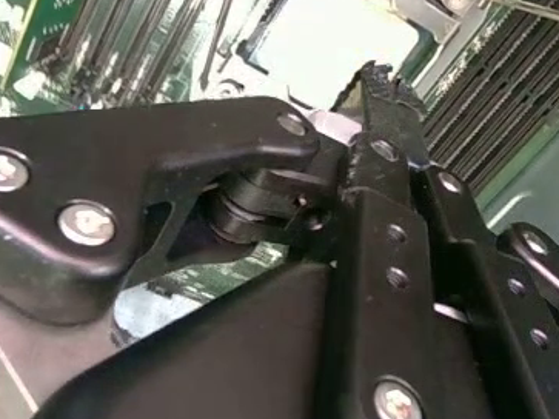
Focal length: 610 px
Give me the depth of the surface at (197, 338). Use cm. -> ~6.9 cm.
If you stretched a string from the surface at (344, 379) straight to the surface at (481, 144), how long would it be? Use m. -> ~0.178 m.
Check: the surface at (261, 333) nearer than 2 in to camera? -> No.
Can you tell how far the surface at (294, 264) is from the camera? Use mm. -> ~87 mm.
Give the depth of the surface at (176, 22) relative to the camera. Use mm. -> ~201 mm.
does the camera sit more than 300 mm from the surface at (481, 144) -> No.
